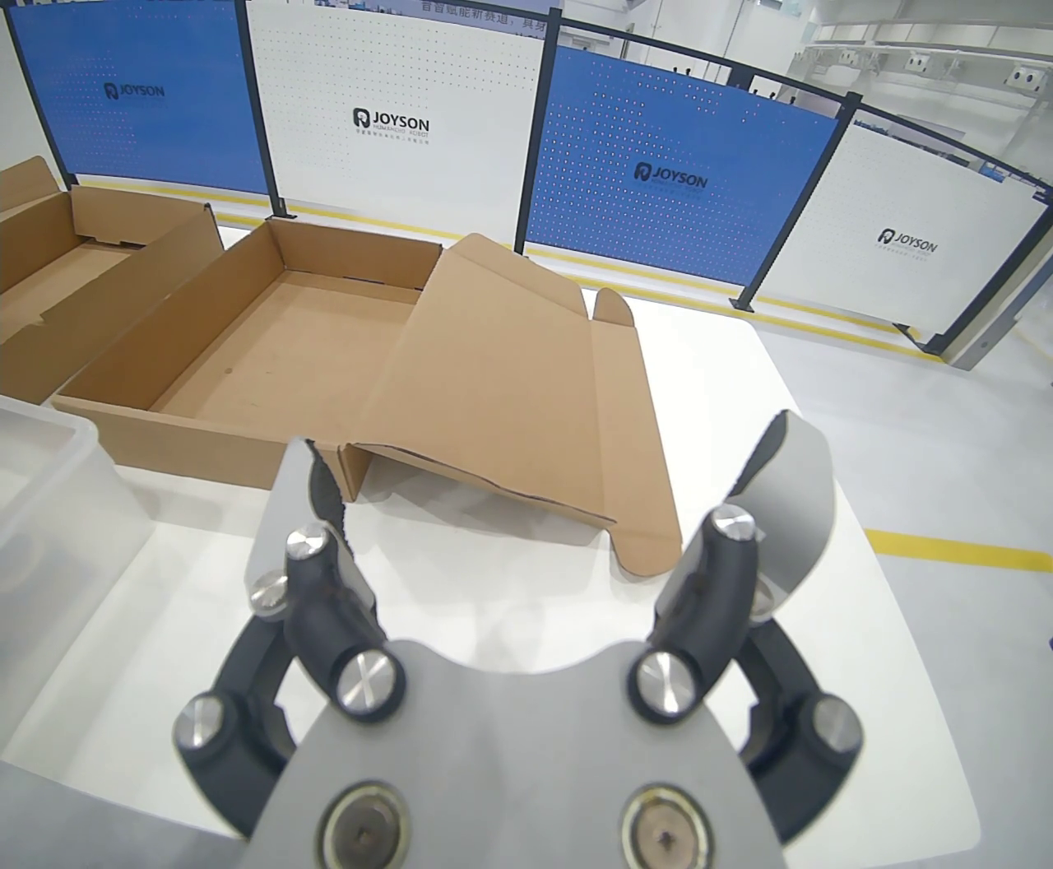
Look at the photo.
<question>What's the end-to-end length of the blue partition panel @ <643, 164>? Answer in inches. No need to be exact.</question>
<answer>My estimate is 55in.</answer>
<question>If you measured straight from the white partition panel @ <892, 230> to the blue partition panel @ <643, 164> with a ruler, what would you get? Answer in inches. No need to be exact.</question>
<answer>57in</answer>
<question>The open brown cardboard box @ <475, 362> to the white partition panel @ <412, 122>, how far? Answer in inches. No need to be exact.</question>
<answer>approx 90in</answer>
